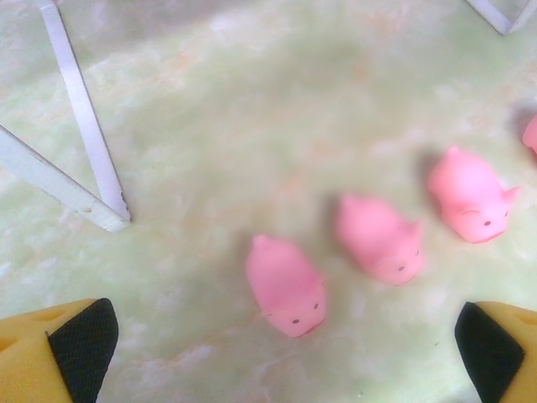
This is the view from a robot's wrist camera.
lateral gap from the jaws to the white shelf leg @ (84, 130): 13.1 cm left.
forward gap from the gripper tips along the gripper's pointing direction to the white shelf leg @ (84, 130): 14.4 cm.
